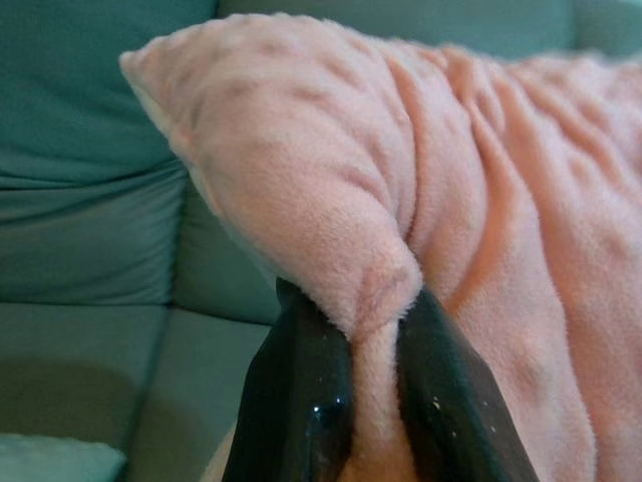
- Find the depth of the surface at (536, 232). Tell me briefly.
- In camera coordinates, the surface at (536, 232) has a depth of 10.6 cm.
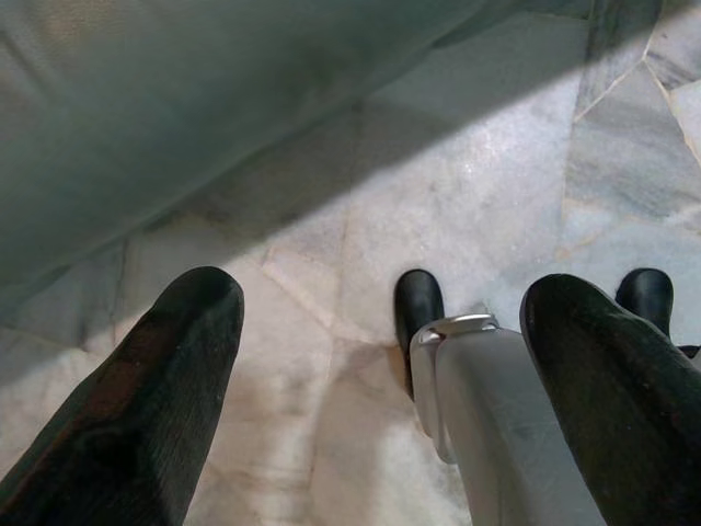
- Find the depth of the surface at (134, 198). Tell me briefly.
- In camera coordinates, the surface at (134, 198) has a depth of 31.0 cm.
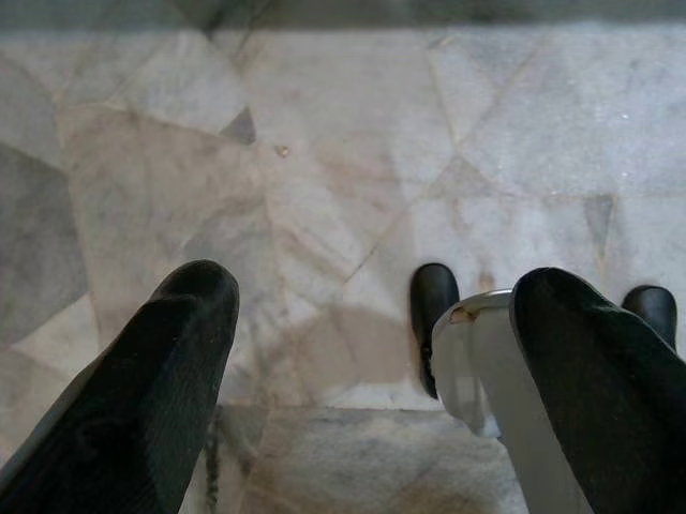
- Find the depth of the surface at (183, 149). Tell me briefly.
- In camera coordinates, the surface at (183, 149) has a depth of 67.5 cm.
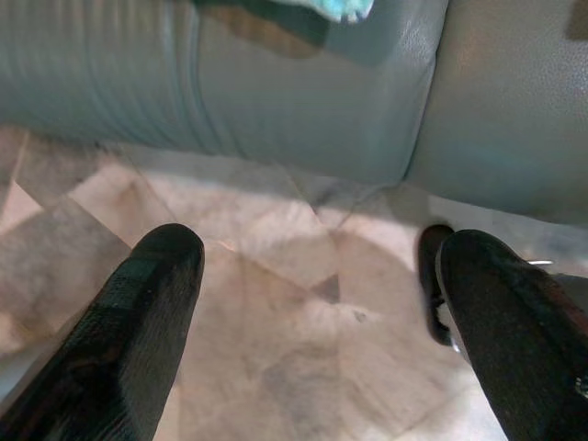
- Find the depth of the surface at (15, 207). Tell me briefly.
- In camera coordinates, the surface at (15, 207) has a depth of 84.6 cm.
